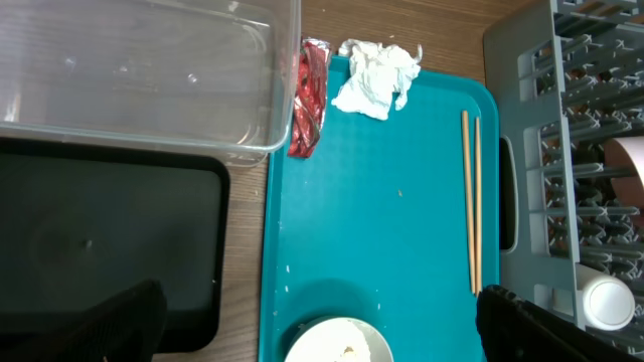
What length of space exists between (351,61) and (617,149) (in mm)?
348

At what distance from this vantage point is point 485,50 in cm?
47.5

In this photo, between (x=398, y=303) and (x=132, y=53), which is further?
(x=398, y=303)

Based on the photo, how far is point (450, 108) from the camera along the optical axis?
0.446m

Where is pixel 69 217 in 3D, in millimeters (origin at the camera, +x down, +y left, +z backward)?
(35, 251, -320)

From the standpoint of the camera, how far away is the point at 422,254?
41.3cm

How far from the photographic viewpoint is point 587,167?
41.3 cm

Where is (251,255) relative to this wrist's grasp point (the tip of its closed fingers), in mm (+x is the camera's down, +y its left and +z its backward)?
(48, 79, -265)

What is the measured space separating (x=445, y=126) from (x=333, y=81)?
164mm

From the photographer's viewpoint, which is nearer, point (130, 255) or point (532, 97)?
point (130, 255)

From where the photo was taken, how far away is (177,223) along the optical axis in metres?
0.345

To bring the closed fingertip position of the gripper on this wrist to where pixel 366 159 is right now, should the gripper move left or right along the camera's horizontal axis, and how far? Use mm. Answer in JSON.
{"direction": "right", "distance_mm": 55}

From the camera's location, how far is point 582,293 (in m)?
0.350

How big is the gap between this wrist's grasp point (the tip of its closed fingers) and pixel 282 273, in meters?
0.283

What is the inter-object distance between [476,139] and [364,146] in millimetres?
167

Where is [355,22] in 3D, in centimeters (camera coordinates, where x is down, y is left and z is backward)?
(-20.9, -4.2, -42.5)

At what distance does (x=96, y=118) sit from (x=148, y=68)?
74mm

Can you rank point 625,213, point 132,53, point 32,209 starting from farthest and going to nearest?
point 625,213, point 132,53, point 32,209

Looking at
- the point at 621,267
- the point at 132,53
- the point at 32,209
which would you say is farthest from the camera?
the point at 621,267

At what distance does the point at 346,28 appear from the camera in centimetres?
42.1

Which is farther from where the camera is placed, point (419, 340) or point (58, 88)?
point (419, 340)

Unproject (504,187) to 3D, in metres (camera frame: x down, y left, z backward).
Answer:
(0.007, -0.245, -0.438)

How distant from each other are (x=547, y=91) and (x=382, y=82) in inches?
7.84

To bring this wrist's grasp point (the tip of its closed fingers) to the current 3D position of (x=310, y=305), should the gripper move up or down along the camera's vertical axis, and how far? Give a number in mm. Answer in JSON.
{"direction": "down", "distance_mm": 106}

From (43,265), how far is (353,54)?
0.391 metres

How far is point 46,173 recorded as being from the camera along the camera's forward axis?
1.047 feet

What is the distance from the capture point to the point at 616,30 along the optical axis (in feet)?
1.490
